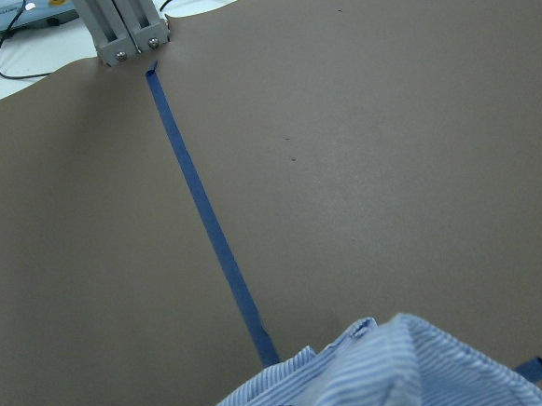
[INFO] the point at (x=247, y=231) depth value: 29 cm
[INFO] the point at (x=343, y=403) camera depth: 16 cm
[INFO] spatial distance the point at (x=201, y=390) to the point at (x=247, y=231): 10 cm
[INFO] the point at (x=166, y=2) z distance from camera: 65 cm
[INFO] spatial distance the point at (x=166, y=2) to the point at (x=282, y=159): 45 cm
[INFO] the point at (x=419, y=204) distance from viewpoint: 28 cm
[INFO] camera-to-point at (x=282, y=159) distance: 32 cm
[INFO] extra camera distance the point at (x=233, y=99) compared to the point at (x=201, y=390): 12 cm
